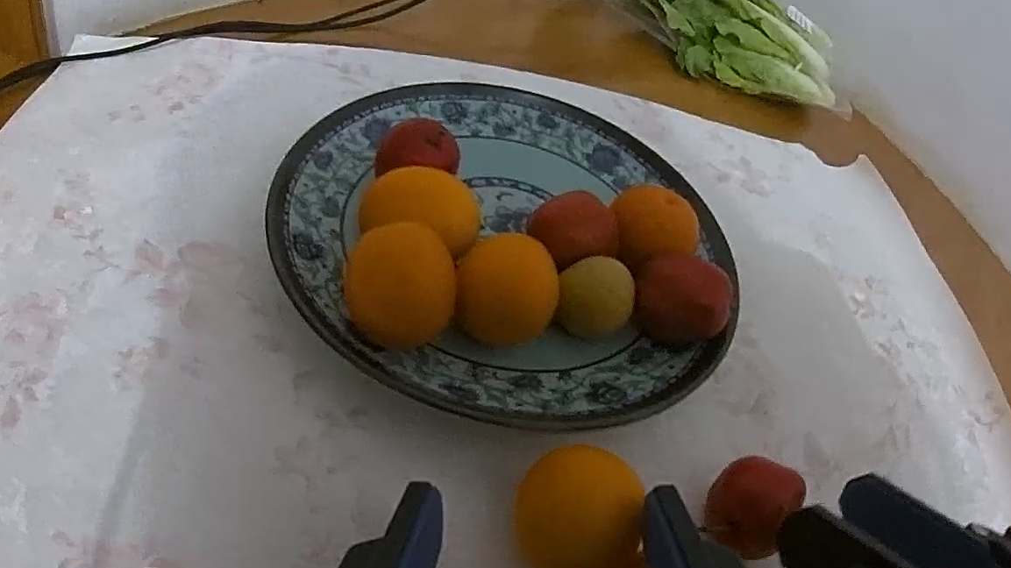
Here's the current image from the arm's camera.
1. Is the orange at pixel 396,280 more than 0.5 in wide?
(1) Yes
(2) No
(1) Yes
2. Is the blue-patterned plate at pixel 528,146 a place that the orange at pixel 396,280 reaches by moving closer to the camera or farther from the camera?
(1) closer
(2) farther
(2) farther
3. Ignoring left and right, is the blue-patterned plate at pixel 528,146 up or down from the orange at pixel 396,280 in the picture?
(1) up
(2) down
(1) up
